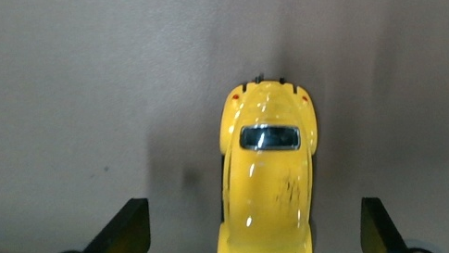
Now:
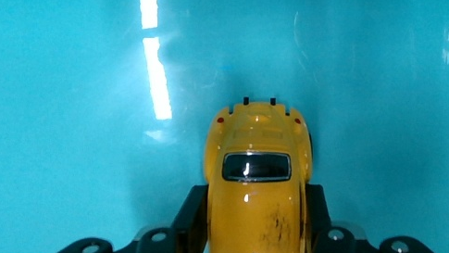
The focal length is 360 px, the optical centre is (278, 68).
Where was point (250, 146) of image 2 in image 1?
moved
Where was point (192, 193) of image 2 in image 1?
on the gripper
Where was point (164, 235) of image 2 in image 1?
on the gripper
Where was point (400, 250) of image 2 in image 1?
on the gripper
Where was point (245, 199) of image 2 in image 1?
moved
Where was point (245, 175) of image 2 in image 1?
moved
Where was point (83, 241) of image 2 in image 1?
on the gripper
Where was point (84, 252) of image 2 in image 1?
on the gripper
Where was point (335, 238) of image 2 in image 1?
on the gripper
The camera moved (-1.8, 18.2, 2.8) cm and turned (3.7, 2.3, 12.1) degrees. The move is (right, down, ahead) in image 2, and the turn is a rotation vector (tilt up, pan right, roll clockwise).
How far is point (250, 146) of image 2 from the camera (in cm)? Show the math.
In image 1: it moved, so can't triangulate
Depth ≈ 14.0 cm
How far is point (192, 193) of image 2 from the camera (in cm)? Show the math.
In image 1: it moves with the camera, so can't triangulate
Depth ≈ 15.4 cm
